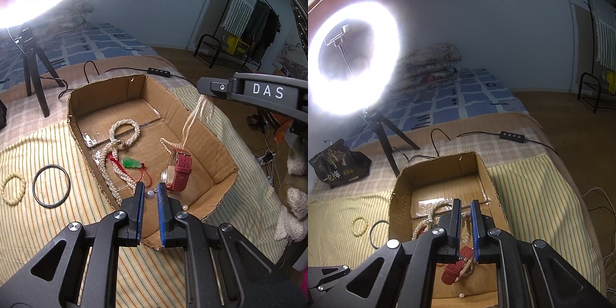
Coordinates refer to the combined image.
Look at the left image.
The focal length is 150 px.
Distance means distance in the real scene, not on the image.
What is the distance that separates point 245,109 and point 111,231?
4.744 feet

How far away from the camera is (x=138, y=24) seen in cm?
111.1

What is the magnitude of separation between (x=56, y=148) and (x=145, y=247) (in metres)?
0.209

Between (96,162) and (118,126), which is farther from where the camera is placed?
(118,126)

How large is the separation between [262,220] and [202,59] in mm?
1976

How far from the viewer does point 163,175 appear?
0.219 m

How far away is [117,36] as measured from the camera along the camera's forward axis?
2.144 ft

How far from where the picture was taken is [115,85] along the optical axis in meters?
0.250

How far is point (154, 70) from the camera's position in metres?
0.388

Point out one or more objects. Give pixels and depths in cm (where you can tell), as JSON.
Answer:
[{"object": "open brown cardboard box", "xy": [107, 94], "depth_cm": 25.3}, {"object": "dangling pale beaded strand", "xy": [190, 120]}]

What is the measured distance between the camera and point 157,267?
0.155 m

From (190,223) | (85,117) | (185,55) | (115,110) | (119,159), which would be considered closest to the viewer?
(190,223)

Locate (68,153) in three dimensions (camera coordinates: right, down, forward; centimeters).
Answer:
(-13.9, 0.0, 21.0)

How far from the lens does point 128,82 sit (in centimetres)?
26.2

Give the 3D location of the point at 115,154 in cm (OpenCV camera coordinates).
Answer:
(-5.8, 0.1, 21.8)

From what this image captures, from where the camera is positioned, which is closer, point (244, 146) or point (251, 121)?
point (244, 146)

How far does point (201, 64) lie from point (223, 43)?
48.9cm

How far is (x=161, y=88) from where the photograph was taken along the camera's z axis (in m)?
0.257
